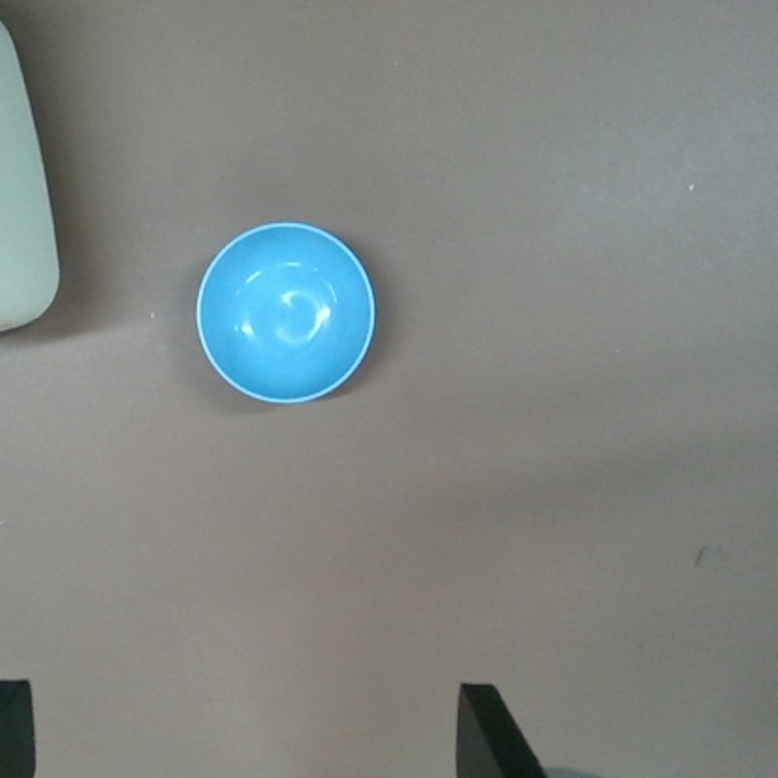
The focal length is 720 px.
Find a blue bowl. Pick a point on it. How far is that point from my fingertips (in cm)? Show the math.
Where the fingertips would meet: pixel (245, 727), depth ≈ 16.4 cm
Blue bowl: pixel (287, 306), depth ≈ 57.9 cm
Ahead = object depth - fingertip depth = 57.9 - 16.4 = 41.5 cm
Right of the fingertips ≈ 0.8 cm
Down from the fingertips ≈ -18.1 cm
Straight-line distance = sqrt(ahead^2 + right^2 + down^2) = sqrt(41.5^2 + 0.8^2 + (-18.1)^2) = 45.3 cm
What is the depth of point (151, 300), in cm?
60.0
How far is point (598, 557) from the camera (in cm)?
62.1
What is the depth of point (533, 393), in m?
0.601
